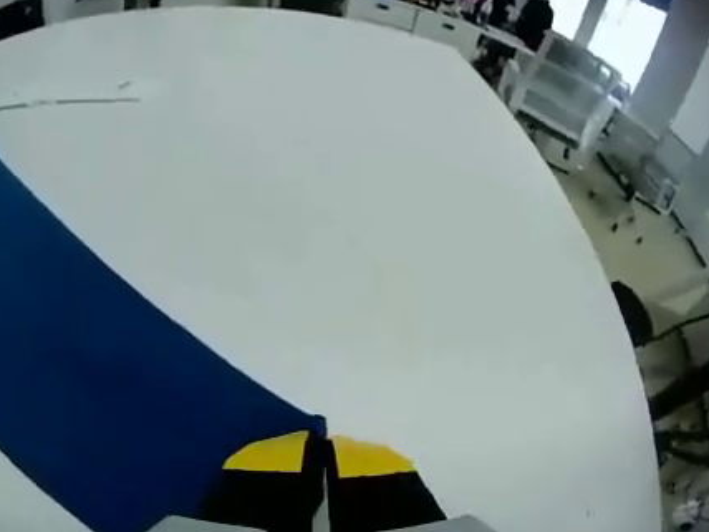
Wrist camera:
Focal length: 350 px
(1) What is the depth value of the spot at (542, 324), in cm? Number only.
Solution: 19
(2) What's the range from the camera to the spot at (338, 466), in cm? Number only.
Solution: 8
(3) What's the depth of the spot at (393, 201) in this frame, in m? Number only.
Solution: 0.23
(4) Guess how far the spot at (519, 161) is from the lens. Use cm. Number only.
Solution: 34
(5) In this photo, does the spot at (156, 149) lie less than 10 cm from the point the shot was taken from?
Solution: No
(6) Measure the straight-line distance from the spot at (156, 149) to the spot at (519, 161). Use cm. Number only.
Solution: 35
